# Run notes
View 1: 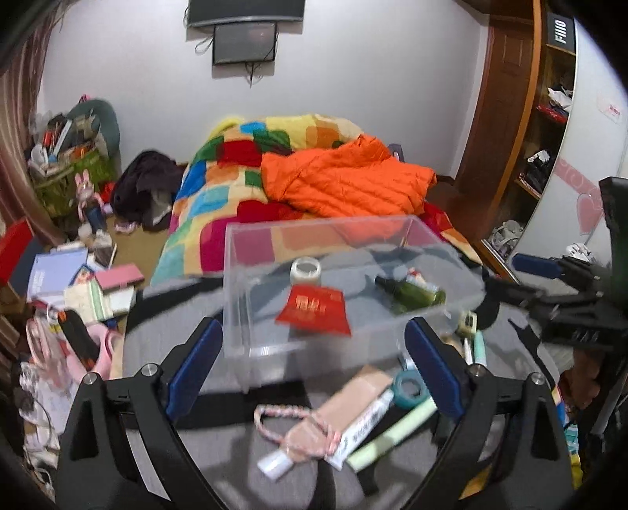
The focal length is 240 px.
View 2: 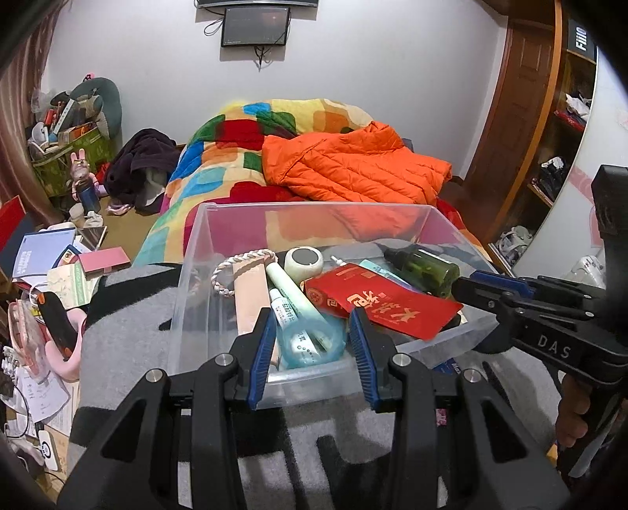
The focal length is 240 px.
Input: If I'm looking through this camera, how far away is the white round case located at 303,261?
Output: Estimated at 23.0 centimeters.
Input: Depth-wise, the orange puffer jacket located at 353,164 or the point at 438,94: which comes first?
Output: the orange puffer jacket located at 353,164
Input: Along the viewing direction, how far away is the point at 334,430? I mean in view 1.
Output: 14.9 centimeters, roughly.
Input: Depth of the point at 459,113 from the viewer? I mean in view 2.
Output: 161.0 centimeters.
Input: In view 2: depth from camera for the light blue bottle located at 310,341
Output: Estimated at 17.2 centimeters.
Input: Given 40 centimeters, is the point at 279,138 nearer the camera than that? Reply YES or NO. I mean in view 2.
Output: NO
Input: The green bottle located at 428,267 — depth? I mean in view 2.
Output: It's 21.9 centimeters away.
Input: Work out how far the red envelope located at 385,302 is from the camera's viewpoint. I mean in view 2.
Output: The red envelope located at 385,302 sits about 17.3 centimeters away.
